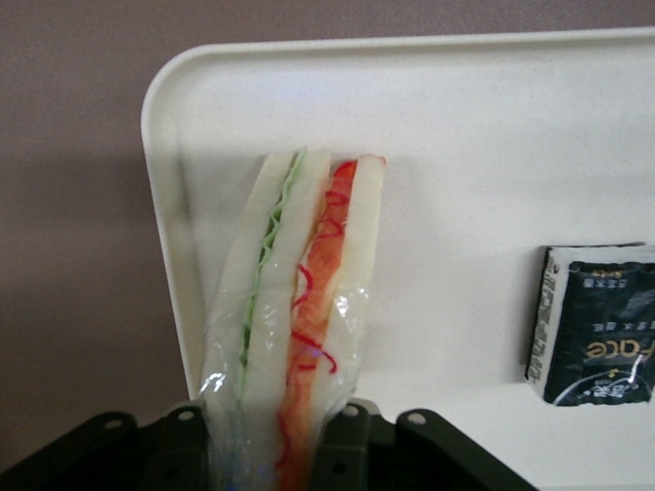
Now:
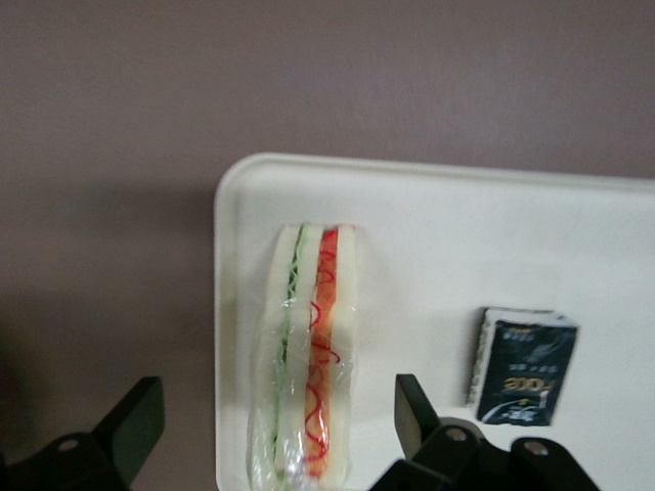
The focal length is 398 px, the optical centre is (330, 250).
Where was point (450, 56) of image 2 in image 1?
out of view
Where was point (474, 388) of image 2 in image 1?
[538, 358]
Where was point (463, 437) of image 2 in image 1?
on the gripper
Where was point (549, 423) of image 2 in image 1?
[647, 399]
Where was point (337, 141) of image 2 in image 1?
[310, 17]
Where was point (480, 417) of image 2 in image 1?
[551, 398]
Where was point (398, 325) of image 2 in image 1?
[426, 284]
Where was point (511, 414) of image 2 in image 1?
[595, 391]
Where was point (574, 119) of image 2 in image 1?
out of view
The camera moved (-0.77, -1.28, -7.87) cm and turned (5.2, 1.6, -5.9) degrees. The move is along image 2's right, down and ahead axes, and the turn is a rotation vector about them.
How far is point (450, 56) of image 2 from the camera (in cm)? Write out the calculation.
In image 1: out of view, so can't triangulate
Depth by eye ≈ 23.7 cm
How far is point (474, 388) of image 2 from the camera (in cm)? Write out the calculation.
In image 1: (538, 358)
Lens distortion: small
With the camera's turn undone = (538, 358) rotated by (-5.2, -1.6, 5.9) degrees = (516, 417)
Parallax in x = 516 - 474 = 42 px
Pixels from centre = 516 - 330 = 186 px
Depth = (focal length · move right - pixels from centre · move ahead) / parallax = (398 · (-0.77) - 186 · (-7.87)) / 42 = (-306.46 - (-1463.82)) / 42 = 1157.36 / 42 = 27.6 cm
